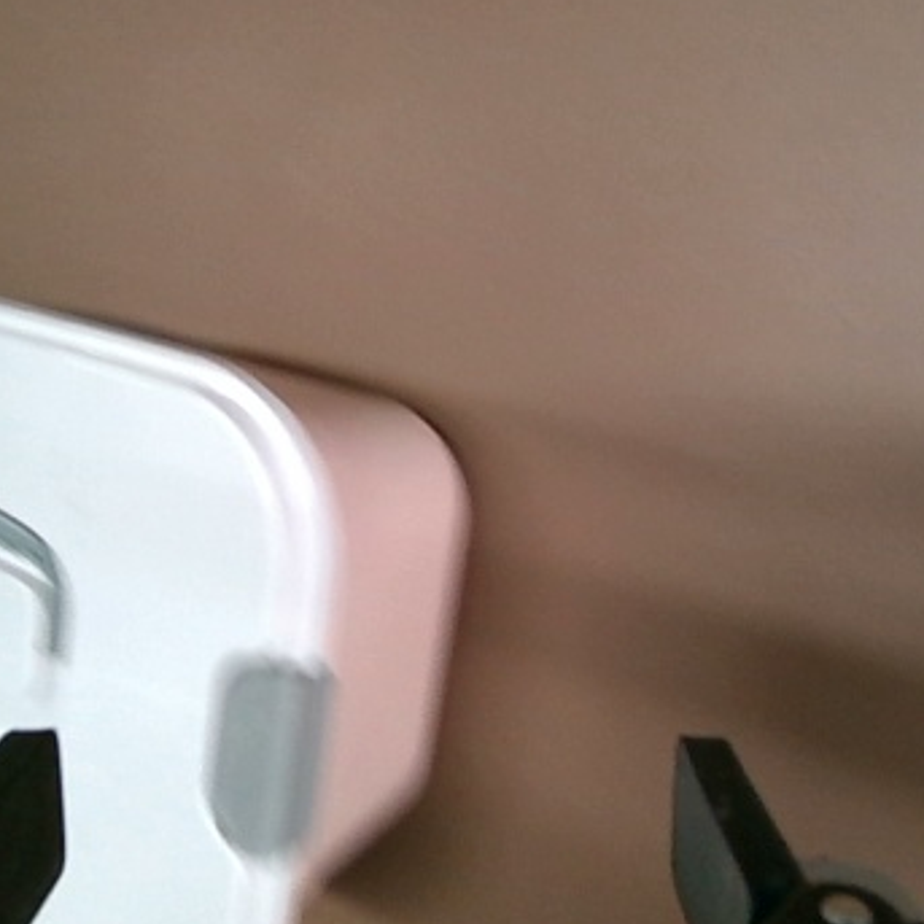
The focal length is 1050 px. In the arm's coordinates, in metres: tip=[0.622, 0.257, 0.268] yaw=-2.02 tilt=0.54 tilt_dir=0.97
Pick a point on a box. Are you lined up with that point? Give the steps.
Box: at (39, 596)
Spot straight below the gripper: (773, 511)
Offset right in the image ≈ -0.232 m
Offset up in the image ≈ -0.028 m
Image right, in the arm's axes = (cos(yaw), sin(yaw)) = (cos(-2.02), sin(-2.02)) = (-0.434, -0.901)
Image up, in the arm's axes = (-sin(yaw), cos(yaw)) = (0.901, -0.434)
Move = offset right × image right + offset up × image up = -0.232 × (-0.434, -0.901) + (-0.028) × (0.901, -0.434) = (0.075, 0.221) m
Target = tip + move = (0.622, 0.257) + (0.075, 0.221) = (0.697, 0.478) m
Length of the move = √(0.075² + 0.221²) = 0.233 m
Lined up (within 0.02 m)? 0.233 ≥ 0.02, so no
